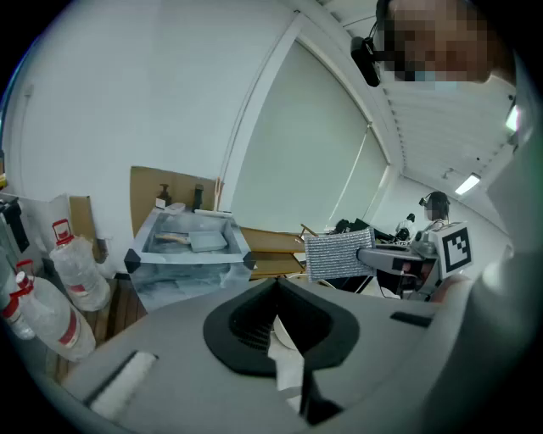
### pixel (243, 214) further than 300 cm from cam
Answer yes or no.
No

### How far is it from pixel (215, 214) over to pixel (210, 228)? Reply in plain English.
The distance is about 10.3 cm.

### pixel (267, 138) further than 60 cm from cam
Answer yes or no.
Yes

### With pixel (209, 195) as zero, what's the depth of pixel (316, 175)? Reply in plain English.
About 67.8 cm.

### Next: pixel (362, 122) or pixel (215, 214), which is closer to the camera? Reply in plain English.
Closer: pixel (215, 214)

### what depth is pixel (210, 228) at
Reply in plain English.
79.6 cm from the camera.

